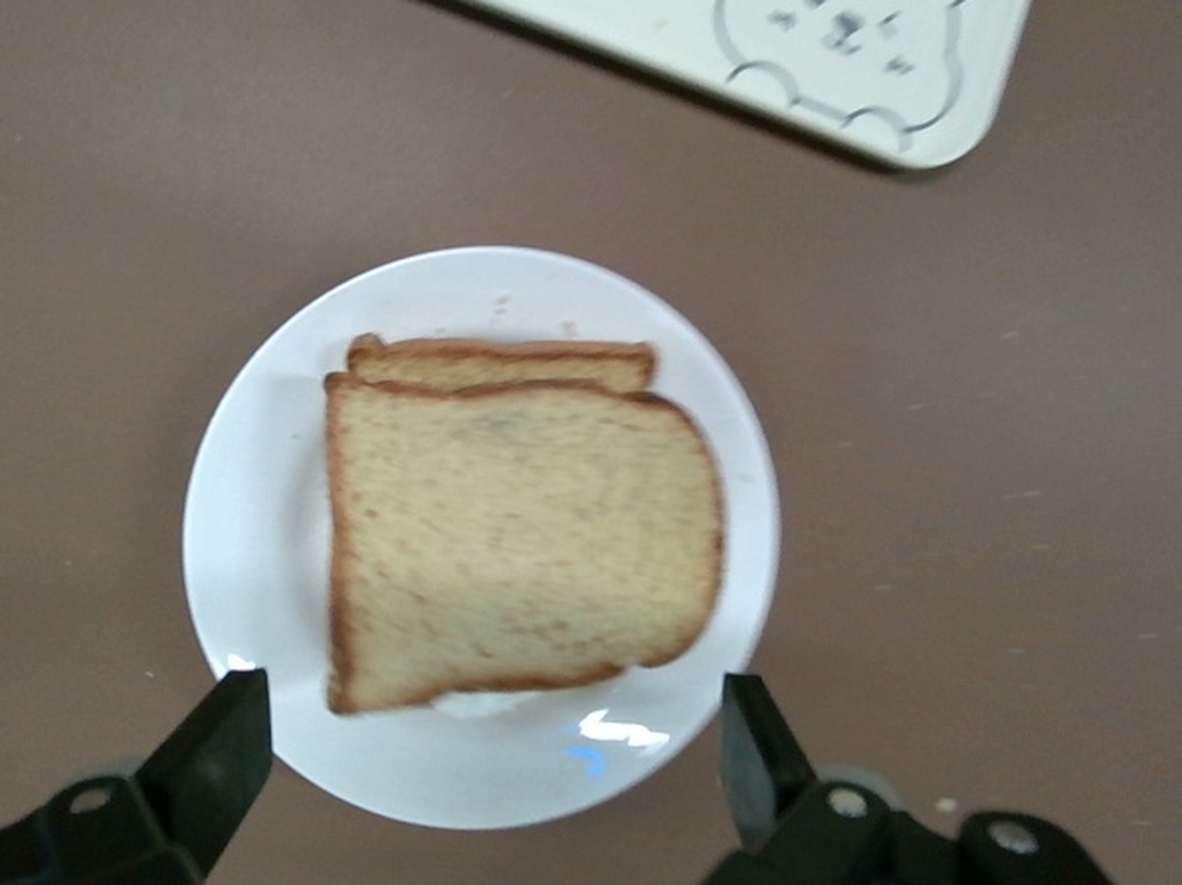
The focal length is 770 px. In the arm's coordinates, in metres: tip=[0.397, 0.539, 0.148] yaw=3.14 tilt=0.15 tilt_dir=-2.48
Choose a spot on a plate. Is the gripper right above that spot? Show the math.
Plate: at (254, 509)
Where the gripper would land: (483, 580)
Offset right in the picture: about -0.084 m
Offset up in the picture: about 0.022 m
Picture right, in the arm's axes = (cos(yaw), sin(yaw)) = (cos(3.14), sin(3.14)) = (-1.000, 0.002)
Picture up, in the arm's axes = (-sin(yaw), cos(yaw)) = (-0.002, -1.000)
Move = offset right * picture right + offset up * picture up = -0.084 * (-1.000, 0.002) + 0.022 * (-0.002, -1.000) = (0.084, -0.022) m
Goal = tip + move = (0.397, 0.539) + (0.084, -0.022) = (0.481, 0.517) m
Distance to move = sqrt(0.084^2 + (-0.022)^2) = 0.087 m
Lined up (within 0.02 m)? 0.087 >= 0.02, so no
